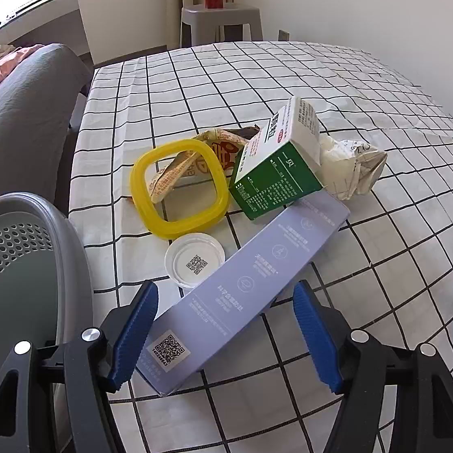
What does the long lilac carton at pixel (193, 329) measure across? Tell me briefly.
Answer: 3.0 cm
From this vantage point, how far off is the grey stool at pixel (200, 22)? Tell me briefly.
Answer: Somewhere near 69.7 cm.
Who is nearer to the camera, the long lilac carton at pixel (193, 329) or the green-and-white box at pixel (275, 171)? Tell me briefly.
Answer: The long lilac carton.
